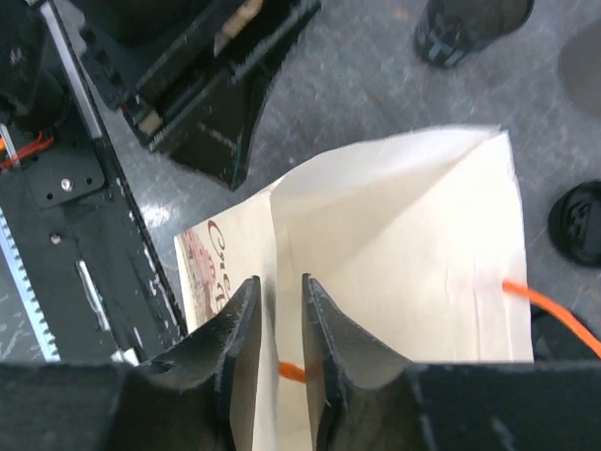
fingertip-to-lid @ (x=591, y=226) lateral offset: 32 centimetres to the right
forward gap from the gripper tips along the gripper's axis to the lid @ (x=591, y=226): 21 centimetres
